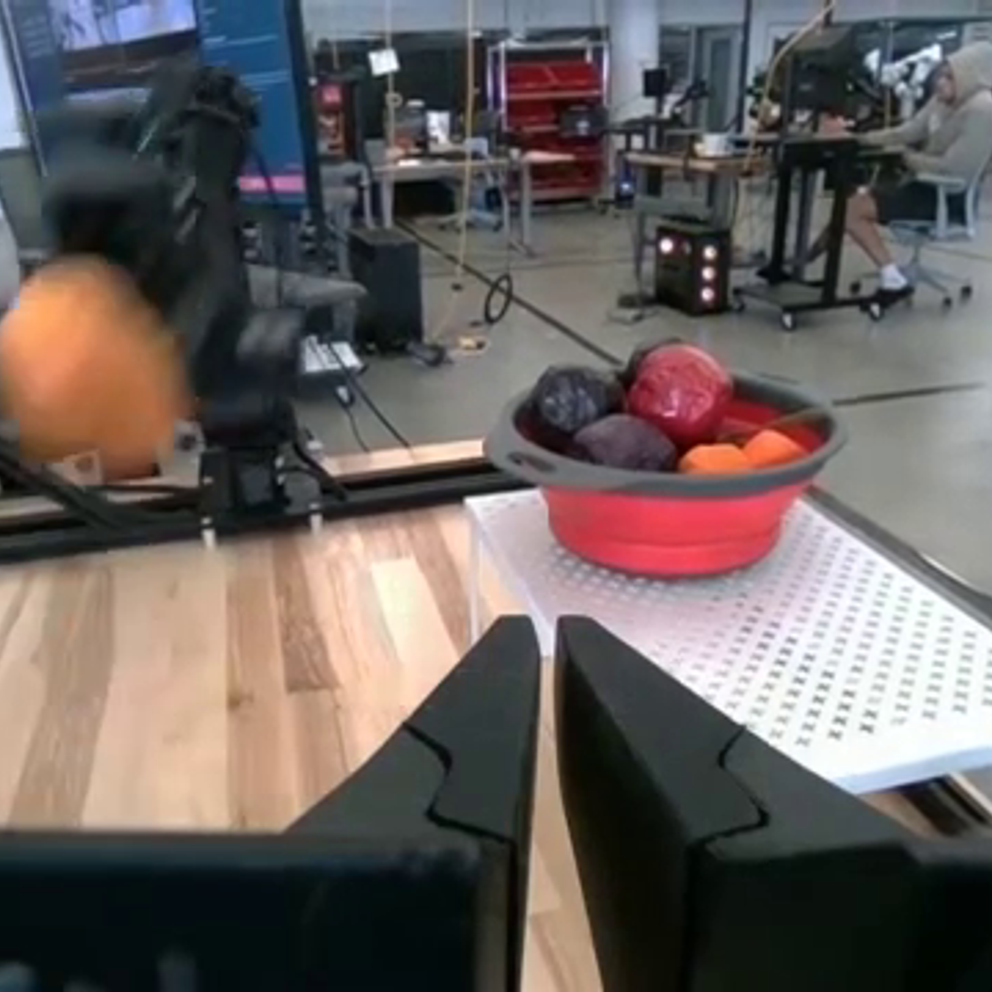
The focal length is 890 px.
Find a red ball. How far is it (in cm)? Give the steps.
Position in the image: (676, 398)
Endpoints: (637, 372), (723, 415)
Size in pixels = sqrt((723 - 637)^2 + (415 - 372)^2) = 96 px
Actual size ≈ 5.6 cm
Depth = focal length * actual size / size in pixels = 890 * 5.6 / 96 = 51.9 cm
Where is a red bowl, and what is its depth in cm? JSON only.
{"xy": [665, 524], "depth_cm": 47.6}
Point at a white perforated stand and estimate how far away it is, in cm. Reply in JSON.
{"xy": [811, 643], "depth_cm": 45.4}
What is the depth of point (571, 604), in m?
0.495
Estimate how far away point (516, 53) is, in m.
5.376
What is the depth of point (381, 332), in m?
4.681
